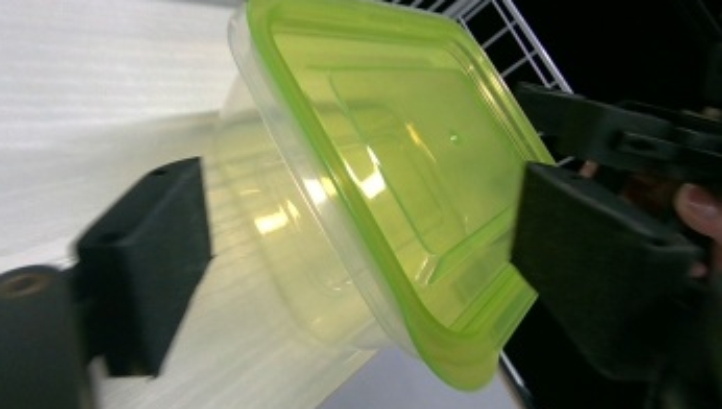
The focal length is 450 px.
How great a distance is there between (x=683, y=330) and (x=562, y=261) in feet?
0.083

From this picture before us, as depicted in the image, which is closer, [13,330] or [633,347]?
[13,330]

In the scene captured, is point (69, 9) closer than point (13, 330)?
No

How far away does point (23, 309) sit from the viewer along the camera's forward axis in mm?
60

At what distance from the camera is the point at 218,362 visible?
12.50 inches

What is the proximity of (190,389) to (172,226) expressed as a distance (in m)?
0.255

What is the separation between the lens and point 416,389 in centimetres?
44.9

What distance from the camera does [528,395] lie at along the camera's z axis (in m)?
0.583

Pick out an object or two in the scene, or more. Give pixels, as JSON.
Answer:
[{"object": "container", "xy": [380, 170]}]

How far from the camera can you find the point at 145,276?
0.241 feet

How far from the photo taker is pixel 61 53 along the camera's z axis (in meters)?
0.329

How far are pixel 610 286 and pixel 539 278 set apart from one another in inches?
0.88

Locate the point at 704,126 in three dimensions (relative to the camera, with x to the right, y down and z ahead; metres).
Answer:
(0.174, -0.040, 0.239)

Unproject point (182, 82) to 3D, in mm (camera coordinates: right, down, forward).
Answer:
(-162, -111, 399)

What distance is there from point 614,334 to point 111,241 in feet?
0.290

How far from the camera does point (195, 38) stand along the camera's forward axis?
43.6cm

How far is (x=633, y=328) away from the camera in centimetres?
8.2

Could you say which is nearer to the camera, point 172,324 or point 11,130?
point 172,324
